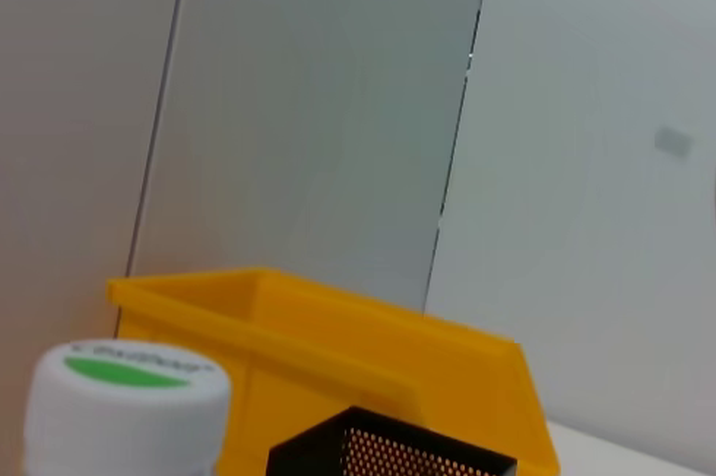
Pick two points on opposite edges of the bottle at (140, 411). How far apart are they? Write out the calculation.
Physical span ≈ 3.1 cm
Edges: (27, 411), (227, 411)
Span in the image = 227 - 27 = 200 px
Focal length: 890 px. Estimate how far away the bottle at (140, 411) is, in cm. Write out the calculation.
Distance from the camera = focal length × physical span / span in the image = 890 × 3.1 / 200 = 13.8 cm
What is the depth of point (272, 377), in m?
0.421
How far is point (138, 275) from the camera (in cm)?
52.6
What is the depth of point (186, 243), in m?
0.557
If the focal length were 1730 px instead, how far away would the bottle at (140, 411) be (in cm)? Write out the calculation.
Distance from the camera = focal length × physical span / span in the image = 1730 × 3.1 / 200 = 26.8 cm
